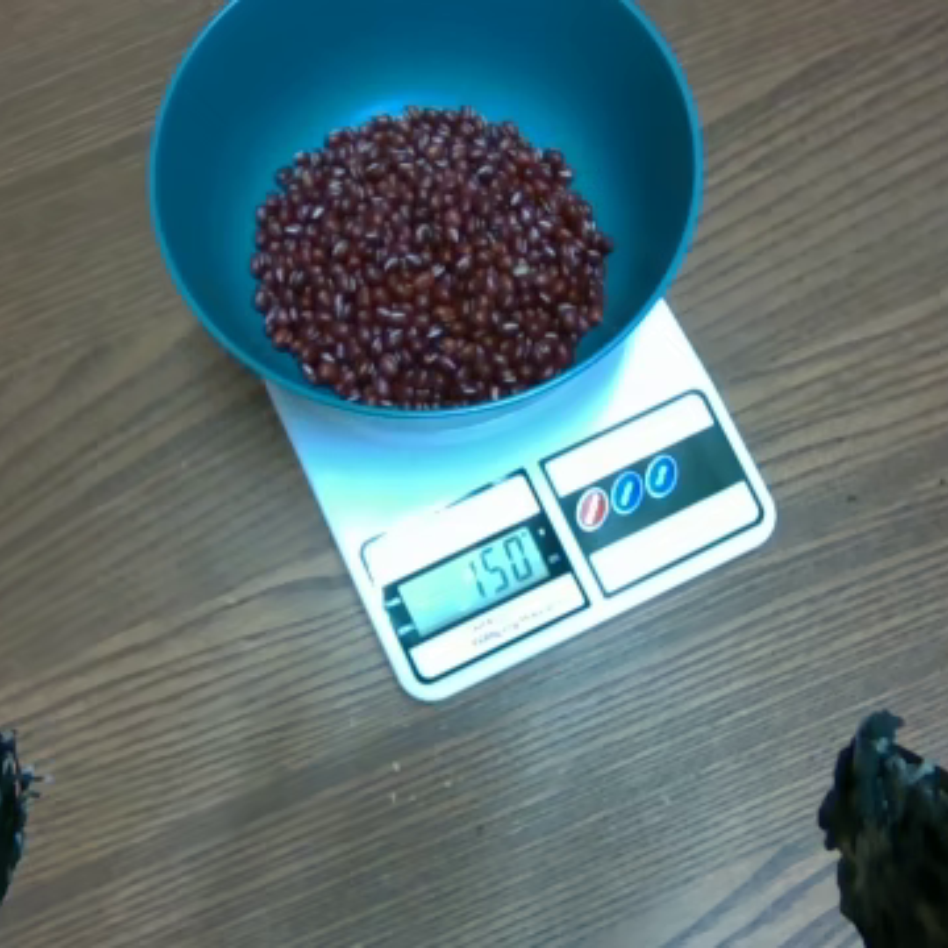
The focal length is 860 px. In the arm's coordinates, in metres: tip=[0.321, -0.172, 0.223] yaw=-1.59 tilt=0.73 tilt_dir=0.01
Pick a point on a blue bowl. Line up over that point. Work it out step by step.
Blue bowl: pixel (296, 67)
Spot straight below the gripper: (448, 735)
Offset right in the picture ≈ -0.055 m
Offset up in the picture ≈ 0.228 m
Picture right, in the arm's axes = (cos(yaw), sin(yaw)) = (cos(-1.59), sin(-1.59)) = (-0.019, -1.000)
Picture up, in the arm's axes = (-sin(yaw), cos(yaw)) = (1.000, -0.019)
Move = offset right * picture right + offset up * picture up = -0.055 * (-0.019, -1.000) + 0.228 * (1.000, -0.019) = (0.229, 0.051) m
Goal = tip + move = (0.321, -0.172) + (0.229, 0.051) = (0.550, -0.121) m
Length of the move = sqrt(0.229^2 + 0.051^2) = 0.235 m
Already lined up (within 0.02 m)? 0.235 >= 0.02, so no
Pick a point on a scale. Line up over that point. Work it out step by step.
Scale: pixel (525, 517)
Spot straight below the gripper: (448, 735)
Offset right in the picture ≈ 0.028 m
Offset up in the picture ≈ 0.078 m
Picture right, in the arm's axes = (cos(yaw), sin(yaw)) = (cos(-1.59), sin(-1.59)) = (-0.019, -1.000)
Picture up, in the arm's axes = (-sin(yaw), cos(yaw)) = (1.000, -0.019)
Move = offset right * picture right + offset up * picture up = 0.028 * (-0.019, -1.000) + 0.078 * (1.000, -0.019) = (0.077, -0.029) m
Goal = tip + move = (0.321, -0.172) + (0.077, -0.029) = (0.398, -0.201) m
Length of the move = sqrt(0.077^2 + (-0.029)^2) = 0.082 m
Already lined up (within 0.02 m)? 0.082 >= 0.02, so no
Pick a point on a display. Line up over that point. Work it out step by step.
Display: pixel (496, 570)
Spot straight below the gripper: (448, 735)
Offset right in the picture ≈ 0.017 m
Offset up in the picture ≈ 0.058 m
Picture right, in the arm's axes = (cos(yaw), sin(yaw)) = (cos(-1.59), sin(-1.59)) = (-0.019, -1.000)
Picture up, in the arm's axes = (-sin(yaw), cos(yaw)) = (1.000, -0.019)
Move = offset right * picture right + offset up * picture up = 0.017 * (-0.019, -1.000) + 0.058 * (1.000, -0.019) = (0.058, -0.018) m
Goal = tip + move = (0.321, -0.172) + (0.058, -0.018) = (0.379, -0.190) m
Length of the move = sqrt(0.058^2 + (-0.018)^2) = 0.061 m
Already lined up (within 0.02 m)? 0.061 >= 0.02, so no
